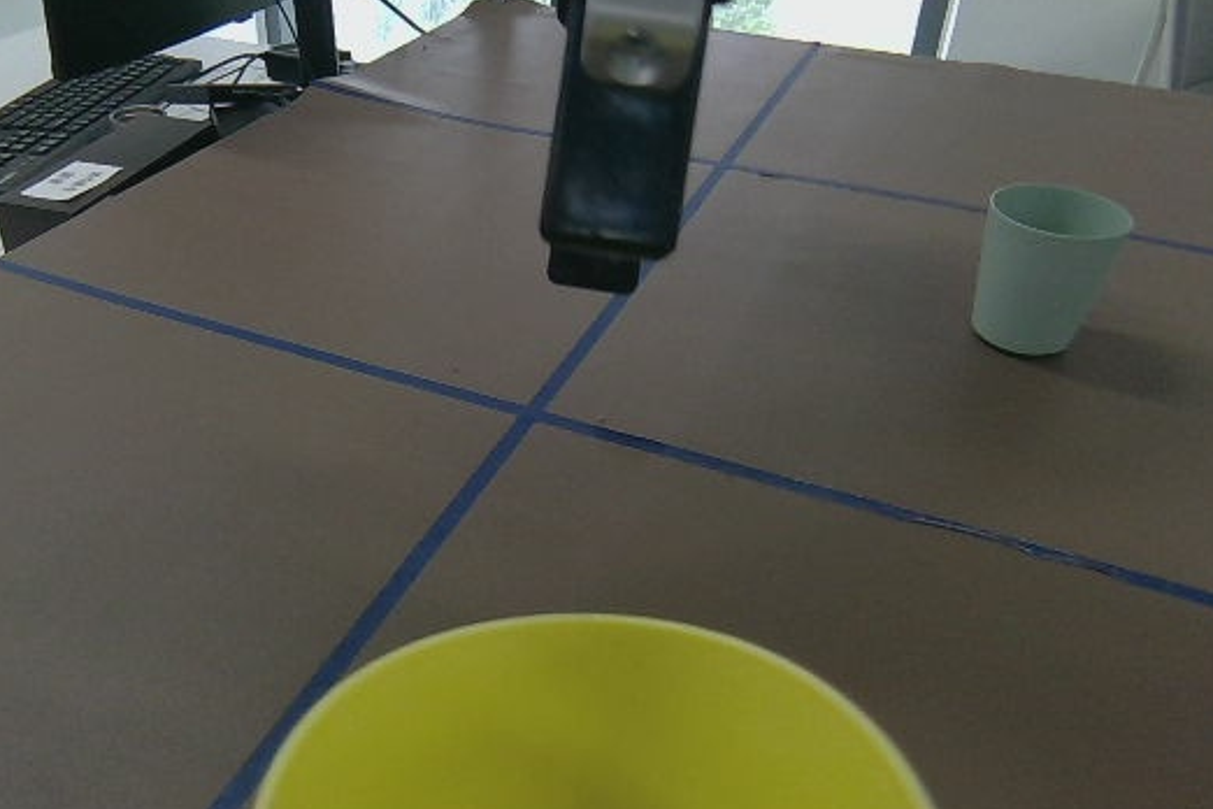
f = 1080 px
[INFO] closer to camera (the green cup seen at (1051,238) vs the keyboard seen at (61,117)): The green cup.
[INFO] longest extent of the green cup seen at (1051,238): 10.4 centimeters.
